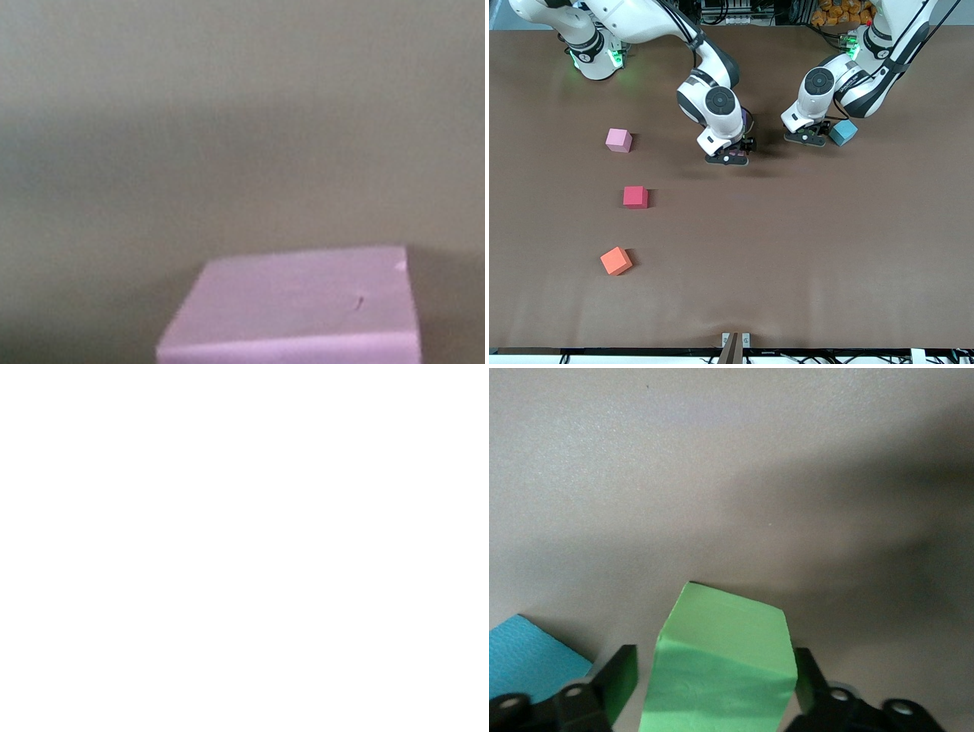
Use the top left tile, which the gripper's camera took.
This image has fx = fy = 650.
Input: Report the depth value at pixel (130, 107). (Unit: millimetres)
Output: 214
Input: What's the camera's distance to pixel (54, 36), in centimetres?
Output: 21.2
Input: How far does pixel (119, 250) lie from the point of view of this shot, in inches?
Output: 8.9
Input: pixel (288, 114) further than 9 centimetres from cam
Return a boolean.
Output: True
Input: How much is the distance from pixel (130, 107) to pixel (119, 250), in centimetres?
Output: 4.9
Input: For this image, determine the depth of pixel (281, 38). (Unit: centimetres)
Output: 19.9
